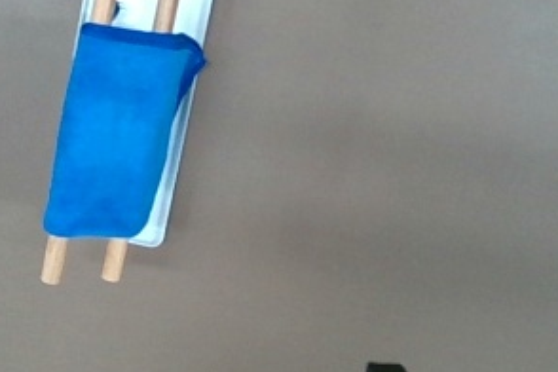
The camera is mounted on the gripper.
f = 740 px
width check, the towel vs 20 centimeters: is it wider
No

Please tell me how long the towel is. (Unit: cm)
14.8

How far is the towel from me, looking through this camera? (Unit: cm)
50.7

